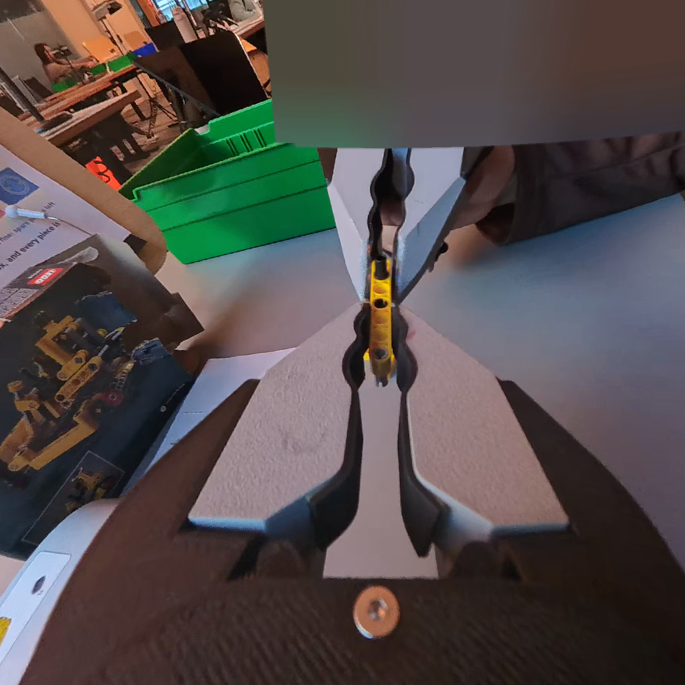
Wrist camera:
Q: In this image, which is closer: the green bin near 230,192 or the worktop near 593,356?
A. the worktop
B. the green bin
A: A. the worktop
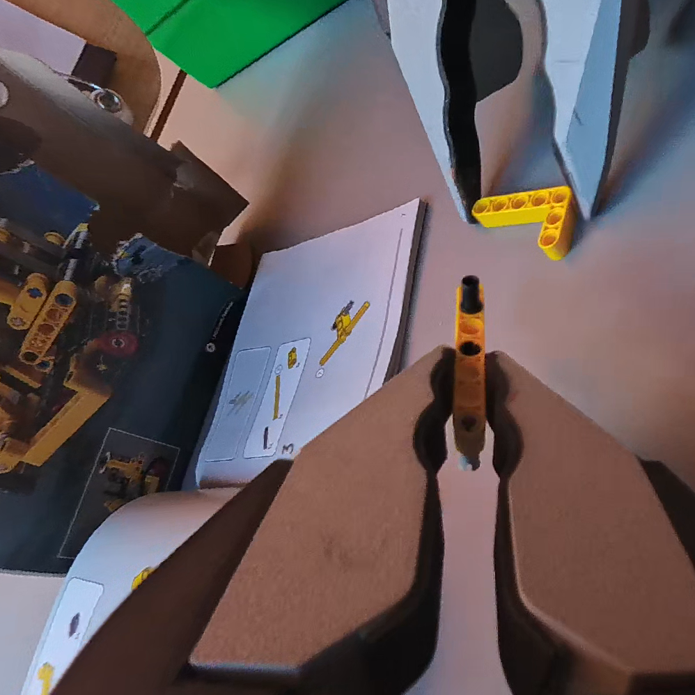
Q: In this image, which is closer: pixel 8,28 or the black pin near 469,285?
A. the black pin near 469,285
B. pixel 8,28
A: A. the black pin near 469,285
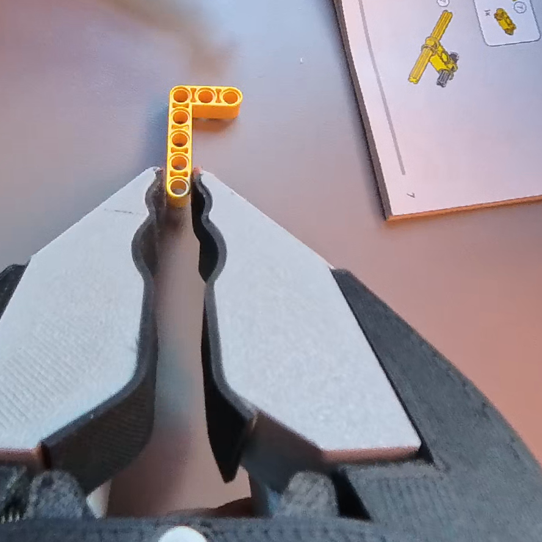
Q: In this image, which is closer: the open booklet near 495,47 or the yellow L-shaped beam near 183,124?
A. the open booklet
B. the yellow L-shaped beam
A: B. the yellow L-shaped beam
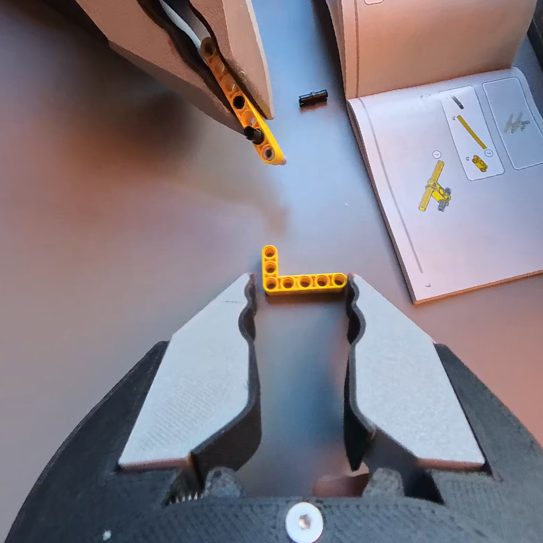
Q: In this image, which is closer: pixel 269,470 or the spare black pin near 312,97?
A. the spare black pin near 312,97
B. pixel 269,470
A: B. pixel 269,470
